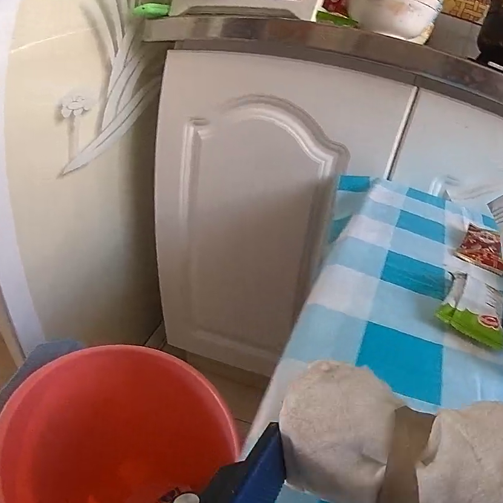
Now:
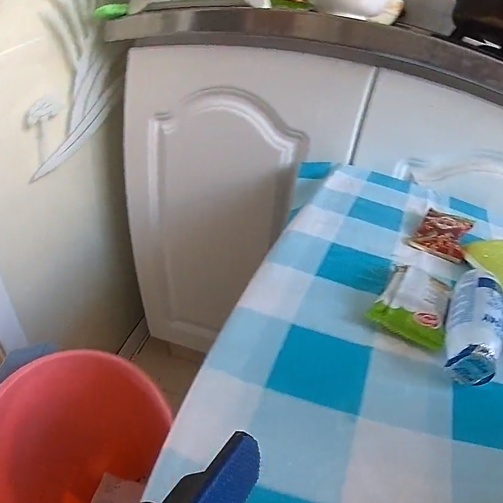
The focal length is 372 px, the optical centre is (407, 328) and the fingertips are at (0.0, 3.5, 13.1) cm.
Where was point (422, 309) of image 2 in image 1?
[485, 312]
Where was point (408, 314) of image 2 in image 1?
[473, 316]
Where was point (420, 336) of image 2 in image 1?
[484, 336]
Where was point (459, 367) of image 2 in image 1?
out of view
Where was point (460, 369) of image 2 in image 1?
out of view
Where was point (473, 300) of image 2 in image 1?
out of view
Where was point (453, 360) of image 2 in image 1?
out of view
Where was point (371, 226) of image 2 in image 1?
[419, 236]
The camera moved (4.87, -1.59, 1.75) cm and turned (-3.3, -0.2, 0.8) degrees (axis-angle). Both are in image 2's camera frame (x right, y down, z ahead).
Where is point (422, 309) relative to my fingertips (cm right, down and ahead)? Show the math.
In image 1: (485, 312)
Lens distortion: small
With the camera's turn undone = (485, 312) rotated by (3.3, 0.2, -0.8) degrees = (486, 289)
Shift in x = 486 − 422 = 64 px
Pixels from centre = 486 − 407 = 79 px
Depth = (focal length × move right − pixels from centre × move ahead) / shift = (372 × 4.87 − 79 × 1.75) / 64 = (1811.64 − 138.25) / 64 = 1673.39 / 64 = 26.1 cm
Right of the camera = (x − centre x) × depth / focal length = (422 − 407) × 26.1 / 372 = 1.1 cm
Down from the camera = (y − centre y) × depth / focal length = (309 − 328) × 26.1 / 372 = -1.3 cm
From the fingertips = (right, down, depth) − fingertips = (1.1, -1.3, 26.1) − (0.0, 3.5, 13.1) = (1.1, -4.8, 13.0) cm
Between the fingers? no
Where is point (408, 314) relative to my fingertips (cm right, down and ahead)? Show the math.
In image 1: (473, 316)
Lens distortion: small
With the camera's turn undone = (473, 316) rotated by (3.3, 0.2, -0.8) degrees = (474, 294)
Shift in x = 474 − 408 = 66 px
Pixels from centre = 474 − 407 = 67 px
Depth = (focal length × move right − pixels from centre × move ahead) / shift = (372 × 4.87 − 67 × 1.75) / 66 = (1811.64 − 117.25) / 66 = 1694.39 / 66 = 25.7 cm
Right of the camera = (x − centre x) × depth / focal length = (408 − 407) × 25.7 / 372 = 0.1 cm
Down from the camera = (y − centre y) × depth / focal length = (314 − 328) × 25.7 / 372 = -1.0 cm
From the fingertips = (right, down, depth) − fingertips = (0.1, -1.0, 25.7) − (0.0, 3.5, 13.1) = (0.1, -4.5, 12.6) cm
Between the fingers? no
